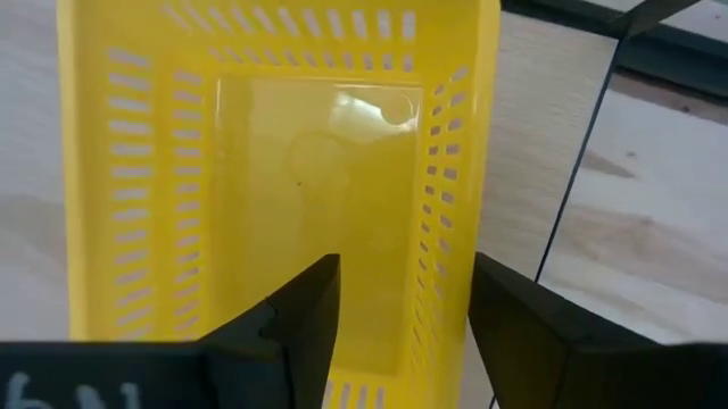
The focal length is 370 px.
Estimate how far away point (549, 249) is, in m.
0.198
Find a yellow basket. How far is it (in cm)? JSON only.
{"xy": [276, 119], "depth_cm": 16.4}
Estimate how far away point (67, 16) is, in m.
0.103
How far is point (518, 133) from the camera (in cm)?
19.0
